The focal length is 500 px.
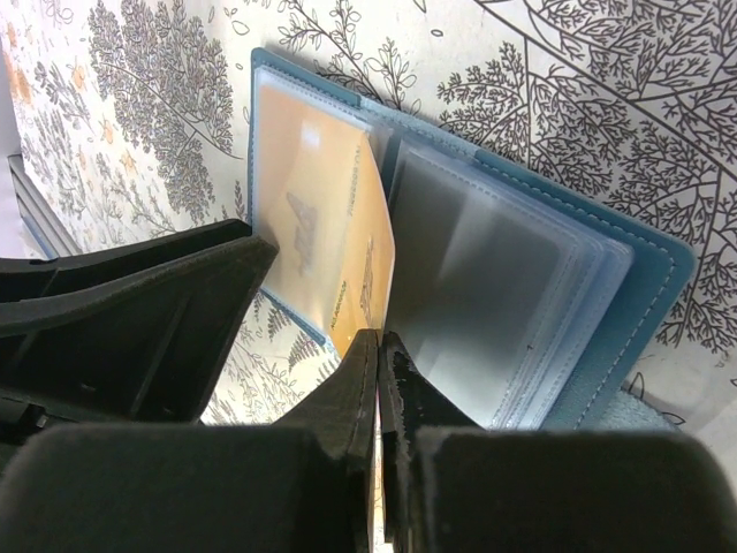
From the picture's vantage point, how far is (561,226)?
0.114m

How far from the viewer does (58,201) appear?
0.446 metres

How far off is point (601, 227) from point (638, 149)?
18 mm

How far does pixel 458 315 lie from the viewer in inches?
5.75

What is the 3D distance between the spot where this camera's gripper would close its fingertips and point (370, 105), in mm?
72

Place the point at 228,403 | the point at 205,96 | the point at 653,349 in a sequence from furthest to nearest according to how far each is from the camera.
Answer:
the point at 228,403 → the point at 205,96 → the point at 653,349

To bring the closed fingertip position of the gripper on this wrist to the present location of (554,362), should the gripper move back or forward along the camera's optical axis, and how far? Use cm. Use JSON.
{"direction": "back", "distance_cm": 2.2}

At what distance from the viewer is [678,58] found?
3.77 inches

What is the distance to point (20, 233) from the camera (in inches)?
23.43

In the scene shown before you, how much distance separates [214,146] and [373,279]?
4.91 inches

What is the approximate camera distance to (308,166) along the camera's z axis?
0.565 ft

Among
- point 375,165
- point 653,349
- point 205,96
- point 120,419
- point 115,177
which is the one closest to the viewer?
point 653,349

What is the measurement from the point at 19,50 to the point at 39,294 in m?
0.321

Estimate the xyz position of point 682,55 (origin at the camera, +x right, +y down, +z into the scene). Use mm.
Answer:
(62, -43, 95)

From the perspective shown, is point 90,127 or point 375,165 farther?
point 90,127

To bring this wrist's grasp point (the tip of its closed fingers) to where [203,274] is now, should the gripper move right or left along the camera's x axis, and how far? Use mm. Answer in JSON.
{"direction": "left", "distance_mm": 65}

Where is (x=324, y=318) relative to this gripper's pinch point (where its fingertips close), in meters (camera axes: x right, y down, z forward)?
(-0.021, -0.003, 0.050)

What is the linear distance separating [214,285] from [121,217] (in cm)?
19.4

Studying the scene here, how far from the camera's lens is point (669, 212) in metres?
0.104

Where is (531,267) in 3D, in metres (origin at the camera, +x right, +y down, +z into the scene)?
(0.041, -0.002, 0.123)

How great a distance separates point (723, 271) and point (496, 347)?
0.058m

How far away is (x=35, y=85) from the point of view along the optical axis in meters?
0.399

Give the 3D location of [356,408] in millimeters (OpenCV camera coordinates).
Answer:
(-2, 23, 88)

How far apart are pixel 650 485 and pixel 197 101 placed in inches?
9.42

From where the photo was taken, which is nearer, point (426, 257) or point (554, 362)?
point (554, 362)

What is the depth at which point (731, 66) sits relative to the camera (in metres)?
0.090

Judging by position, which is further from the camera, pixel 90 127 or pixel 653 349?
pixel 90 127
